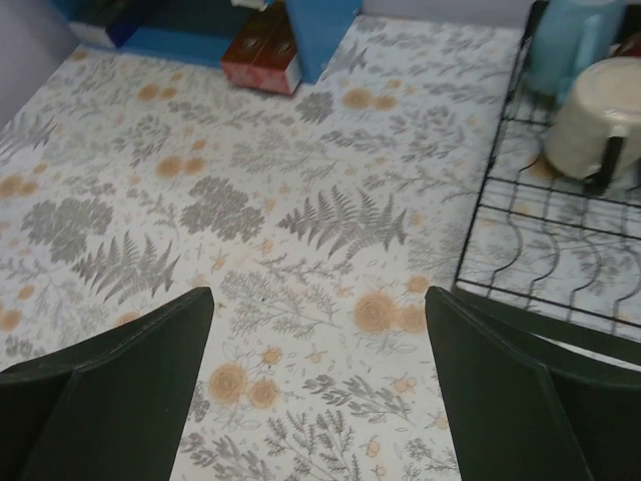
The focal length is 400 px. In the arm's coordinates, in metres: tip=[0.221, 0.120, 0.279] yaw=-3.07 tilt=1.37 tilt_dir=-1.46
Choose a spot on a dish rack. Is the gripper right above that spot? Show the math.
Dish rack: at (551, 250)
Spot straight below the gripper: (374, 392)
Gap right in the picture ≈ 0.194 m
Gap up in the picture ≈ 0.135 m
Picture right, in the arm's axes = (cos(yaw), sin(yaw)) = (cos(-3.07), sin(-3.07)) = (-0.997, -0.072)
Picture up, in the arm's axes = (-sin(yaw), cos(yaw)) = (0.072, -0.997)
Move = gap right · picture right + gap up · picture up = 0.194 · (-0.997, -0.072) + 0.135 · (0.072, -0.997) = (-0.184, -0.149) m
Target = tip + move = (0.221, 0.120) + (-0.184, -0.149) = (0.037, -0.029) m
Length of the move = √((-0.184)² + (-0.149)²) = 0.237 m
Lined up (within 0.02 m)? 0.237 ≥ 0.02, so no
